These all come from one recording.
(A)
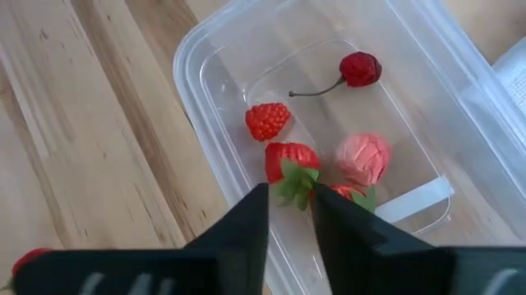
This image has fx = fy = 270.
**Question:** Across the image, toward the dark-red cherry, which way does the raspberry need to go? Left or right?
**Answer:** right

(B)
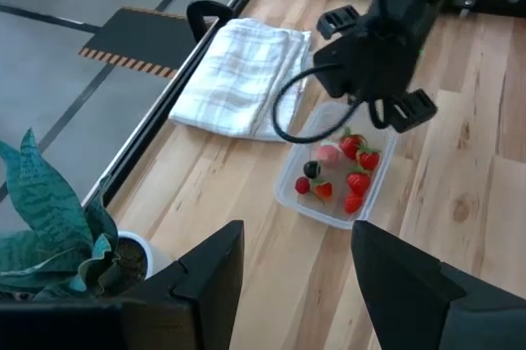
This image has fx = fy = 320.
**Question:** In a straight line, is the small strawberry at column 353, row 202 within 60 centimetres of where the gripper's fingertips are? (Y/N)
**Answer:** Y.

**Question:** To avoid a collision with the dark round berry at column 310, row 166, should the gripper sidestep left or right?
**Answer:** left

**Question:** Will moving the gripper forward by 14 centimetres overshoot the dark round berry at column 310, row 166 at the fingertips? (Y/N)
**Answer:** N.

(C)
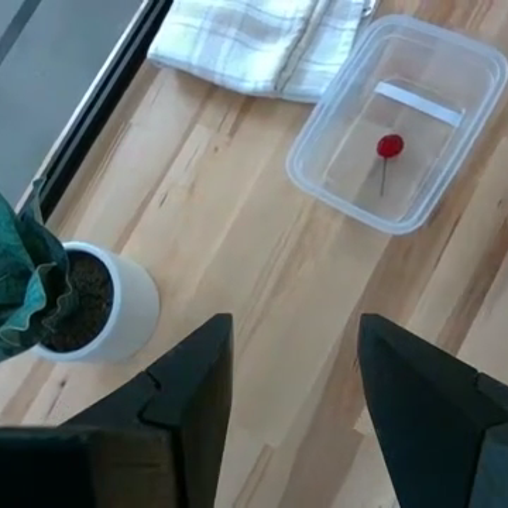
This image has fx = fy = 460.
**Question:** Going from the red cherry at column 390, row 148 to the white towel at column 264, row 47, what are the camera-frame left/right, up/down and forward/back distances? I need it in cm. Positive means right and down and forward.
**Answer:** (-10.9, -10.7, 3.9)

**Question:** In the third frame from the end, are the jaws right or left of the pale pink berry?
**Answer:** left

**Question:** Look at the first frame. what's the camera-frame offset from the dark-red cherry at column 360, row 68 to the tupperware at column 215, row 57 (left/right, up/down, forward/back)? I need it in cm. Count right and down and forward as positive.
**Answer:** (-8.3, -0.5, -0.7)

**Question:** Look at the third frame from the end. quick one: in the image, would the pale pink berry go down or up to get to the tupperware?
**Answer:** up

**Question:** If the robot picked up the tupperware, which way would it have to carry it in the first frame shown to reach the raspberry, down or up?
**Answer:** down

